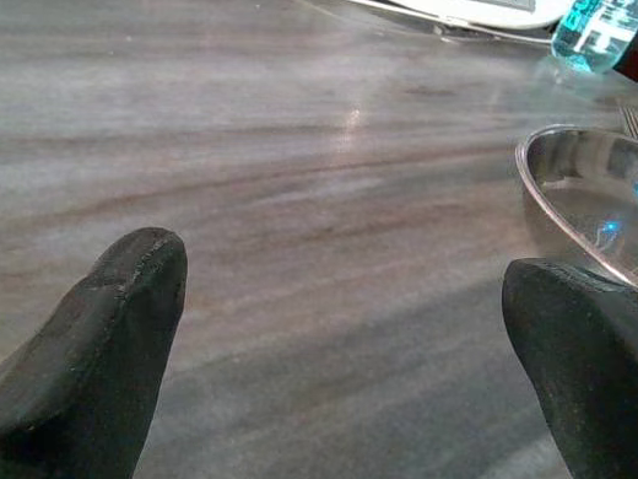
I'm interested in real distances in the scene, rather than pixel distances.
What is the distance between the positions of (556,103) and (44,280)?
380 mm

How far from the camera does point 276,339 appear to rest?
15.4 cm

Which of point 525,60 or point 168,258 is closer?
point 168,258

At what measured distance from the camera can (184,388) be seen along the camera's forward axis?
134 millimetres

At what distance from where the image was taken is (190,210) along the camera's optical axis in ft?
0.624

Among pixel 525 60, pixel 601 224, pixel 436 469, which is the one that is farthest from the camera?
pixel 525 60

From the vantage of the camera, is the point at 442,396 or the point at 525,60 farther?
the point at 525,60

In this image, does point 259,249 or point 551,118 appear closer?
point 259,249

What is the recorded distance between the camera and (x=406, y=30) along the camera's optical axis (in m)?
0.455

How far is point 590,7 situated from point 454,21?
4.92 inches

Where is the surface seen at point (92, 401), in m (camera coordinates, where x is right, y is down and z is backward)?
(-0.028, 0.020, -0.062)

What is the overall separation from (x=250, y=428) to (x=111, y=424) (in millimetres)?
69

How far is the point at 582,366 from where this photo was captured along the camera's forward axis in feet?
0.248

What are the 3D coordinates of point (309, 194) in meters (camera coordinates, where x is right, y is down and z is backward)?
(-0.004, -0.020, -0.217)

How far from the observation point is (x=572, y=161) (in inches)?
11.09

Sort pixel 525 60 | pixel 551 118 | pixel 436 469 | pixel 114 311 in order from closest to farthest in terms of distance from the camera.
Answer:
pixel 114 311, pixel 436 469, pixel 551 118, pixel 525 60

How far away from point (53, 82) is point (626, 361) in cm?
26.1

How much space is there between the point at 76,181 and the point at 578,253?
0.192 metres

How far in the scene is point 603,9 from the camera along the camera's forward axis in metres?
0.459

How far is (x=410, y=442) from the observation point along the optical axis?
0.451 ft

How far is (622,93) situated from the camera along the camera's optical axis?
460 mm

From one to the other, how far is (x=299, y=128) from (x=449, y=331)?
13.8cm

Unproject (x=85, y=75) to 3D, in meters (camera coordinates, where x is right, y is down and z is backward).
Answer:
(-0.121, -0.085, -0.252)
